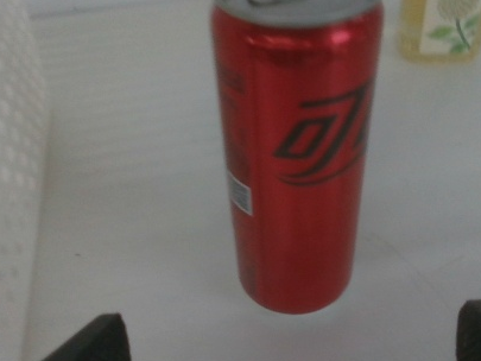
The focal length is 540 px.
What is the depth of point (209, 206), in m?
0.303
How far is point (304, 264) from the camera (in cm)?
22.1
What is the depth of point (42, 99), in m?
0.354
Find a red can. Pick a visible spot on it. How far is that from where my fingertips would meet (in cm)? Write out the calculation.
Where the fingertips would meet: at (296, 348), depth ≈ 11.9 cm
Red can: at (297, 150), depth ≈ 17.8 cm
Ahead = object depth - fingertip depth = 17.8 - 11.9 = 5.9 cm
Right of the fingertips ≈ 0.2 cm
Down from the fingertips ≈ -5.1 cm
Distance = sqrt(ahead^2 + right^2 + down^2) = sqrt(5.9^2 + 0.2^2 + (-5.1)^2) = 7.8 cm
